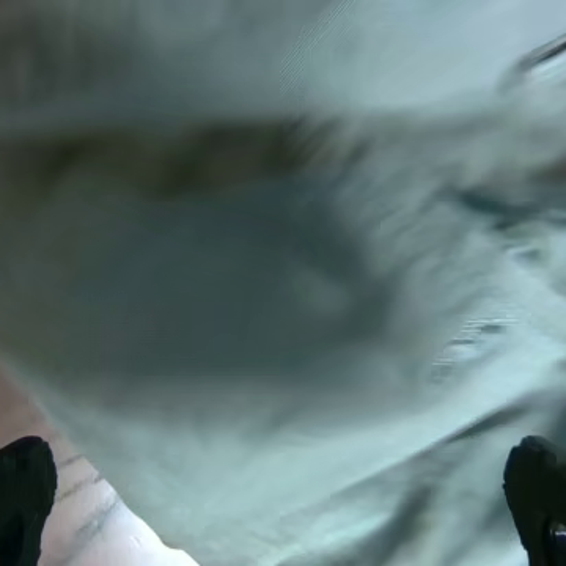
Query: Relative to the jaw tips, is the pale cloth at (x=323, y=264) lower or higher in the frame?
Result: In the frame, the pale cloth at (x=323, y=264) appears higher than the jaw tips.
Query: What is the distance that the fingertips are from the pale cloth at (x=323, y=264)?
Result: Close to 4.1 inches.
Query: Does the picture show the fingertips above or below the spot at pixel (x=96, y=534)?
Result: In the picture, the fingertips are above the spot at pixel (x=96, y=534).
